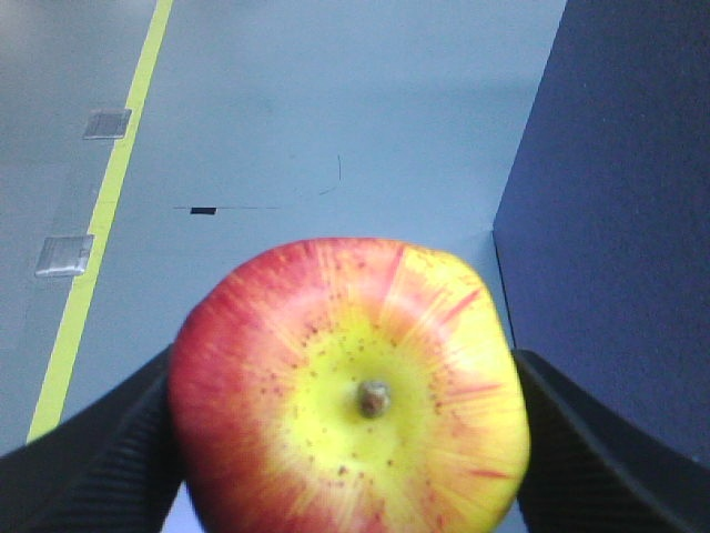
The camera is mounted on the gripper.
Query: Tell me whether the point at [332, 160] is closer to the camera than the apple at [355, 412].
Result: no
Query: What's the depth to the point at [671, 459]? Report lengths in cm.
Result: 8.6 cm
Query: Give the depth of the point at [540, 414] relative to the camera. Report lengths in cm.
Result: 10.5 cm
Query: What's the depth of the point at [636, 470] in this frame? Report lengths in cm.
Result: 8.2 cm
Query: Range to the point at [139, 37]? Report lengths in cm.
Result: 177.6 cm
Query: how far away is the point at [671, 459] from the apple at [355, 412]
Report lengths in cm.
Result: 5.2 cm
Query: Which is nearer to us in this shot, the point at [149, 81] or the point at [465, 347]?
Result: the point at [465, 347]
